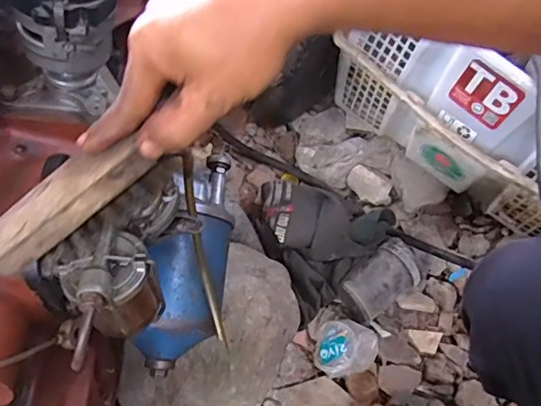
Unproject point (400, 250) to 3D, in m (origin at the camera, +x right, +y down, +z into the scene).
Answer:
(0.193, 0.071, 0.777)

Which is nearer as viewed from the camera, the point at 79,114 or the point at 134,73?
the point at 134,73

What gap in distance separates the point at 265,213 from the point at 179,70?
0.56 metres

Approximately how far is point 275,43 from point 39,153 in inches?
9.86

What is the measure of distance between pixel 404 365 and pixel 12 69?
2.056 feet

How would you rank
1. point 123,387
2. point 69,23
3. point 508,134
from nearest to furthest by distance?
point 69,23 < point 123,387 < point 508,134

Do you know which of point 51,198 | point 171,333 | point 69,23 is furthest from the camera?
point 171,333

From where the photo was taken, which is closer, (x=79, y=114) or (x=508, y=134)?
(x=79, y=114)

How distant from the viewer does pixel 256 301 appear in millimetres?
599

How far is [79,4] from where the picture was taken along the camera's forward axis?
0.36 metres

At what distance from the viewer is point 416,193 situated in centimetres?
88.3

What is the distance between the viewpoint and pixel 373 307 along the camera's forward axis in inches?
30.13

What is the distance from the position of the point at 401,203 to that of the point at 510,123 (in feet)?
0.83

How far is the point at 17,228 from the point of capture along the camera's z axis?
316mm

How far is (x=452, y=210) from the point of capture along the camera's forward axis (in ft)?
2.98

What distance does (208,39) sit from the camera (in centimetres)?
25.9

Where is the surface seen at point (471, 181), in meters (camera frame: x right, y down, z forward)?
(0.307, -0.033, 0.797)

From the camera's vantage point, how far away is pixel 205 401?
599mm

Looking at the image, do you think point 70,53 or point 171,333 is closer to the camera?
point 70,53

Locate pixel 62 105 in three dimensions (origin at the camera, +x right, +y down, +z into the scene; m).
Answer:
(-0.168, -0.079, 0.433)

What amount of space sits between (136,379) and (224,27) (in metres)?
0.49

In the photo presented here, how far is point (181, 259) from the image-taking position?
50.6cm

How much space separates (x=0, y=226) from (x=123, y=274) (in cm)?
7.7
